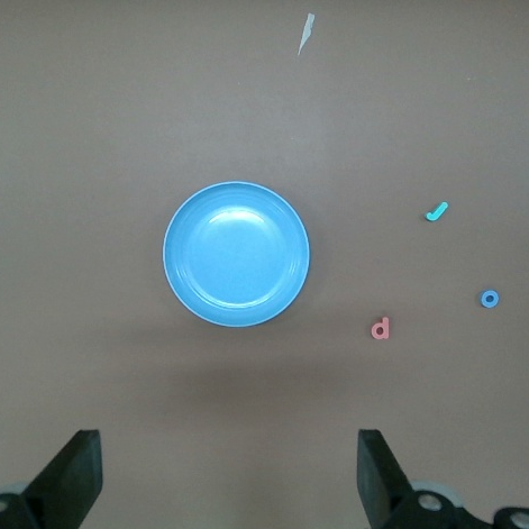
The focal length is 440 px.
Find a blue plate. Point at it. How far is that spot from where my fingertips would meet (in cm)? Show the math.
Where the fingertips would meet: at (231, 439), depth ≈ 16.4 cm
Blue plate: at (236, 247), depth ≈ 60.6 cm
Ahead = object depth - fingertip depth = 60.6 - 16.4 = 44.2 cm
Right of the fingertips ≈ -2.0 cm
Down from the fingertips ≈ -10.0 cm
Straight-line distance = √(ahead² + right² + down²) = √(44.2² + (-2.0)² + (-10.0)²) = 45.4 cm
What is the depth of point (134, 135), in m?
0.588
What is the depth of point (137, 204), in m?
0.602
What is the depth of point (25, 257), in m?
0.611
